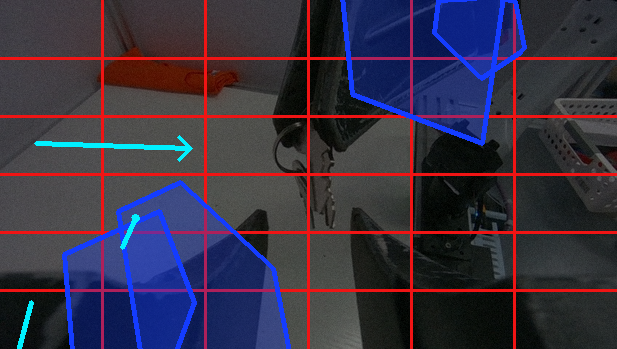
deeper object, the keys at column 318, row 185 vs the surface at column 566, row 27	the surface at column 566, row 27
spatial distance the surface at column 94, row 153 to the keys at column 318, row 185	25 in
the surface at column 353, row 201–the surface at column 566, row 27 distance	14 in
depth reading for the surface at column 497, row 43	5 in
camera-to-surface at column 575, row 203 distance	21 in
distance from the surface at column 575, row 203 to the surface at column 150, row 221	27 in
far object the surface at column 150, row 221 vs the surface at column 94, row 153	the surface at column 94, row 153
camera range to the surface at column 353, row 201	20 in
